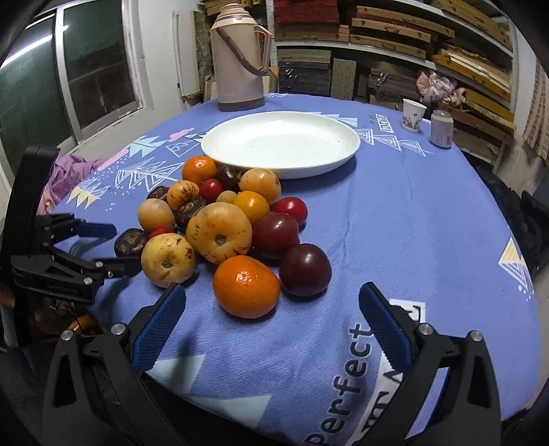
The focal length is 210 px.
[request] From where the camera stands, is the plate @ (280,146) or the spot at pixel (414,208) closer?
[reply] spot at pixel (414,208)
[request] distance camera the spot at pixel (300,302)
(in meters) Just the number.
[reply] 0.153
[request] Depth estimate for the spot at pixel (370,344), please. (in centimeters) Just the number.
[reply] 12.0
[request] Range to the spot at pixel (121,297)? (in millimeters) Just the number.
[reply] 153
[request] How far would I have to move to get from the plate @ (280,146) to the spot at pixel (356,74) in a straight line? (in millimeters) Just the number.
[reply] 1371
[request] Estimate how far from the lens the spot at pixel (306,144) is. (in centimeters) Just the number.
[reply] 34.5
